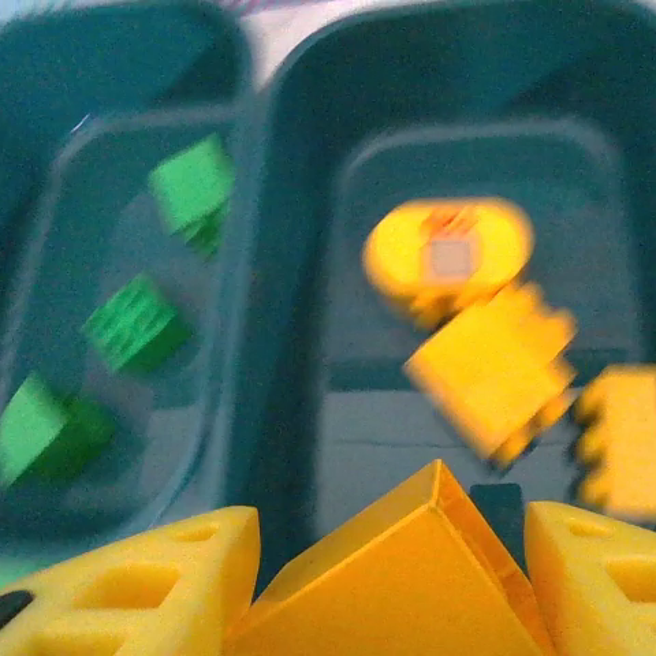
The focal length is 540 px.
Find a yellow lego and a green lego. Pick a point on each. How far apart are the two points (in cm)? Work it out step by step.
Yellow lego: pixel (623, 444), depth ~ 18.0 cm
Green lego: pixel (137, 328), depth ~ 24.2 cm
Offset in the image plane ~ 19.6 cm
Depth offset = 24.2 - 18.0 = 6.2 cm
Straight-line distance = sqrt(offset in the image plane**2 + depth offset**2) = sqrt(19.6**2 + 6.2**2) = 20.6 cm
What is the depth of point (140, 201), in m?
0.289
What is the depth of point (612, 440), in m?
0.181
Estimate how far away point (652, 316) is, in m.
0.214
